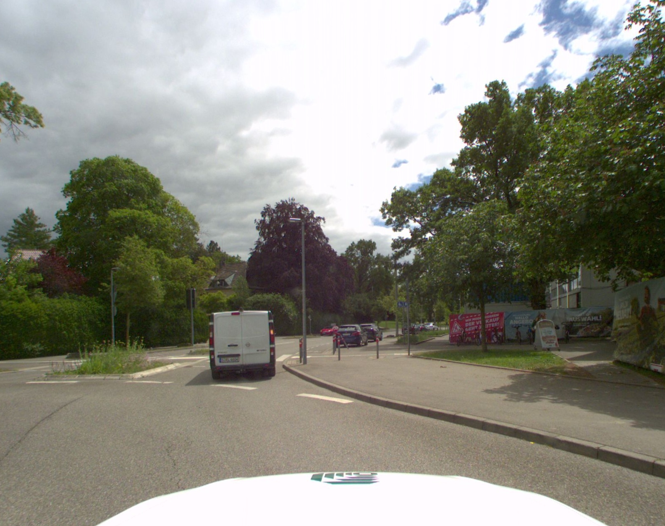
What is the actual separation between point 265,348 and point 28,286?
79.4 ft

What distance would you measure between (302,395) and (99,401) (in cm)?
433

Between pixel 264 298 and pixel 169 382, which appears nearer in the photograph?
pixel 169 382

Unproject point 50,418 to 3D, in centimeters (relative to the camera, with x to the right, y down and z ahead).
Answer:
(-482, 263, 674)

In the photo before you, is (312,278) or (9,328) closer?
(9,328)

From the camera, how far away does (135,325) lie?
30698 millimetres

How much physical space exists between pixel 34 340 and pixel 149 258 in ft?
26.9

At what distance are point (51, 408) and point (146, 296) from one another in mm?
20641

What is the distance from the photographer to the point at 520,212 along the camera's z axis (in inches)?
372

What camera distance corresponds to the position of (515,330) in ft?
81.9

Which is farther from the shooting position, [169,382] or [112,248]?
[112,248]

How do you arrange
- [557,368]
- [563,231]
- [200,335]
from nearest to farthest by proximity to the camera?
[563,231] → [557,368] → [200,335]

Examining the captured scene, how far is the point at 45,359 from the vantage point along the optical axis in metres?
23.4

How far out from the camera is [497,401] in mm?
6378

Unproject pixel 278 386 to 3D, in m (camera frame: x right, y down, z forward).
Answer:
(-1.35, 2.99, 9.69)

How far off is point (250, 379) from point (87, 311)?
71.2 feet

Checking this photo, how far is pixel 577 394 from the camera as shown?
6605 millimetres

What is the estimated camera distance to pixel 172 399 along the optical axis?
8.43 m

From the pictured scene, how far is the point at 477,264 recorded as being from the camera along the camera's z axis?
1613 centimetres

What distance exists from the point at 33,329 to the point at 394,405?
25.7 meters

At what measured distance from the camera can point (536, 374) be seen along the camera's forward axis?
30.0 ft

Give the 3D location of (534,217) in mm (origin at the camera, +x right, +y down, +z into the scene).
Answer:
(4862, -1047, 9984)

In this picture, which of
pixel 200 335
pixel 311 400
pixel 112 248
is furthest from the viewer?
pixel 200 335
